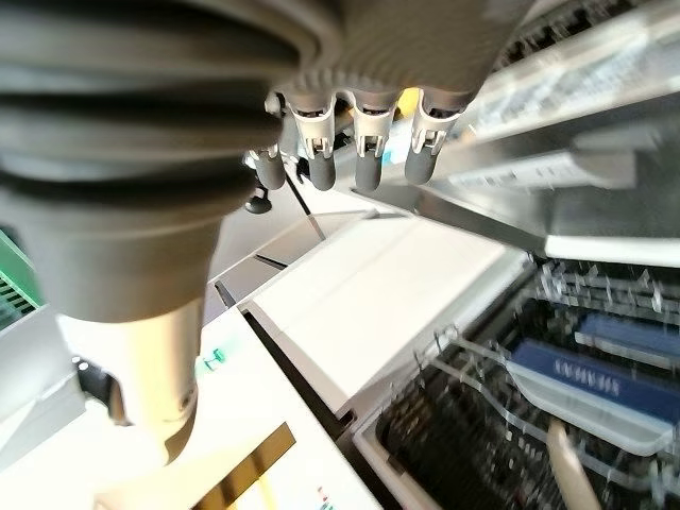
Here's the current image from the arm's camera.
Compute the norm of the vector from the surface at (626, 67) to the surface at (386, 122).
9.8 centimetres

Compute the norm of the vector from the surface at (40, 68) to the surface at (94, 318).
3.9 centimetres

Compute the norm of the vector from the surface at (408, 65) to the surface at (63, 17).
6.2 centimetres

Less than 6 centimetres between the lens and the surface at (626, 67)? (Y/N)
N

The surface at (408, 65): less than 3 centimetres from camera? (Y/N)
N

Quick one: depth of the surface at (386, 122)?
14.6 centimetres

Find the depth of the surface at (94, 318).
5.6 centimetres

